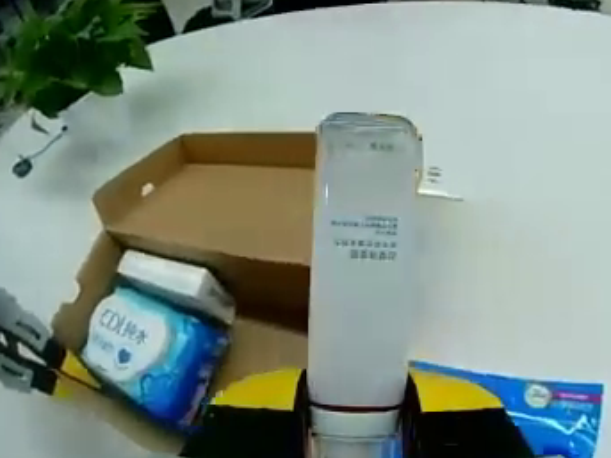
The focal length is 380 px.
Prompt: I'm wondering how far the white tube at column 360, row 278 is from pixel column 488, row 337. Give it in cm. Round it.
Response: ~23 centimetres

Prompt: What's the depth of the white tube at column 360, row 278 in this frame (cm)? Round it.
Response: ~10 centimetres

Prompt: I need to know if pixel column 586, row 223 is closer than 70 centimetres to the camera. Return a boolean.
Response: true

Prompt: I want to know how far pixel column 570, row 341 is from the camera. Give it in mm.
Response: ~237 millimetres

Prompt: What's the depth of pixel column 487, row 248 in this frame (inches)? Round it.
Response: ~12 inches

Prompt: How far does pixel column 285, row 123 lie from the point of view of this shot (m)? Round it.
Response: ~0.54 metres

